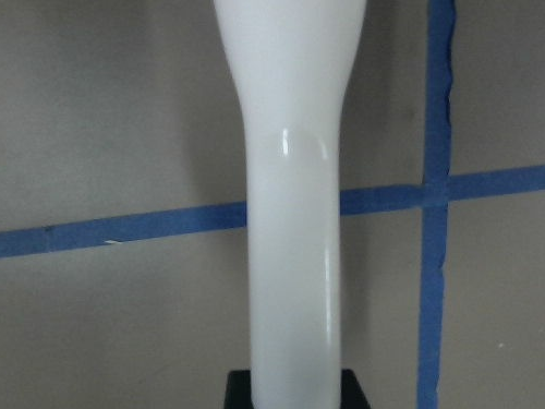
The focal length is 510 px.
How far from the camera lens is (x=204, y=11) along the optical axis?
0.160 m

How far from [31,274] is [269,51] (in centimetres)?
12.5

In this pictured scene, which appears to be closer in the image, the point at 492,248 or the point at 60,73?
the point at 60,73

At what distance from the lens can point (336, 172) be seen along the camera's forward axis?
0.125 m

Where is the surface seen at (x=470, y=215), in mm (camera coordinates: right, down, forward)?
(75, 4, 195)

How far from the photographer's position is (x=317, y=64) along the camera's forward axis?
11.7cm

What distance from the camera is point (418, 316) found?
0.680 feet

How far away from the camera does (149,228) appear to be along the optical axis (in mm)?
181

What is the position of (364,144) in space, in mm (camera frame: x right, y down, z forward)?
(32, -21, 181)

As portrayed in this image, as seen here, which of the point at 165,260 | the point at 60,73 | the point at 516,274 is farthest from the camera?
the point at 516,274

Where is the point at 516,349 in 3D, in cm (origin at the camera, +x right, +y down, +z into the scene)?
(10.4, 6.2, 21.9)

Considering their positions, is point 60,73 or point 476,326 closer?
point 60,73

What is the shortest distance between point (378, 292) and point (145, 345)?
0.094m

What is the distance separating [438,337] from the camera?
0.695 feet

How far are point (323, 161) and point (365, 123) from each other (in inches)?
2.51

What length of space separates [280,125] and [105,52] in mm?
75

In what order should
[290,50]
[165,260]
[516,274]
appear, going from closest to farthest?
[290,50], [165,260], [516,274]

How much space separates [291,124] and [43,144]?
9.5 centimetres

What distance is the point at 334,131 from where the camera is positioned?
0.404 feet

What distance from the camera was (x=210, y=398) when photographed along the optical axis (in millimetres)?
208

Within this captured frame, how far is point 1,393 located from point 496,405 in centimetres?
21.2

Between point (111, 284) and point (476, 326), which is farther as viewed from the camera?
point (476, 326)

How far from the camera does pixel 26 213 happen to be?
17.4 cm
